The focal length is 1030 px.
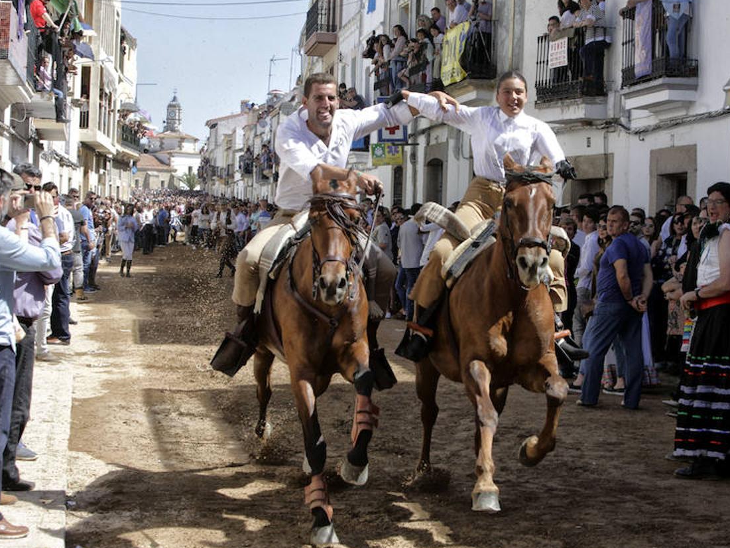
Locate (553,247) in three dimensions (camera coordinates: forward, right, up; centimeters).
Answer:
(670, 123, 17)

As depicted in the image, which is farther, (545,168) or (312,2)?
(312,2)

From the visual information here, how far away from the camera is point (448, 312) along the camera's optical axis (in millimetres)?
6723

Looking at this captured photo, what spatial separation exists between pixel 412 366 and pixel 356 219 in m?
7.10

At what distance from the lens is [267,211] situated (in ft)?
98.3

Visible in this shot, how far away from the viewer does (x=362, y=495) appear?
22.4 feet

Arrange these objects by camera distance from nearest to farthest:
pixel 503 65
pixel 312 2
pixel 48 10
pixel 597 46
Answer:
pixel 597 46, pixel 503 65, pixel 48 10, pixel 312 2

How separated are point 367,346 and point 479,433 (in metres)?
0.86

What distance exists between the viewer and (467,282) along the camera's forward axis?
6.44 metres

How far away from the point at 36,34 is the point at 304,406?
74.1 feet

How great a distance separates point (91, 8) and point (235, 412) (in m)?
41.0

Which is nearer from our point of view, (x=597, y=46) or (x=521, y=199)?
(x=521, y=199)

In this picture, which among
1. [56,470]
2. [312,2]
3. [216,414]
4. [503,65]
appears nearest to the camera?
[56,470]

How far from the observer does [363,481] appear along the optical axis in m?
6.07

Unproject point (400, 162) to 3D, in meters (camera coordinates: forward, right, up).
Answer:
(29.20, 1.00, 3.17)

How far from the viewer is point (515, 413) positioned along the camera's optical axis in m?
9.89

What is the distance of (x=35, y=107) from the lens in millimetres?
29461

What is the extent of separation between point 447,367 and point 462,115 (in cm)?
175

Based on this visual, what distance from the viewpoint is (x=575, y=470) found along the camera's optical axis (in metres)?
7.63

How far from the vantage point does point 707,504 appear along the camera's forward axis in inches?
264

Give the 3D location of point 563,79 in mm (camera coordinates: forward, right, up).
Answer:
(19928, 3860, 3763)

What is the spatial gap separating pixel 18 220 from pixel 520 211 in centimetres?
300

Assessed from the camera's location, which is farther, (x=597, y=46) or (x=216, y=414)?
(x=597, y=46)
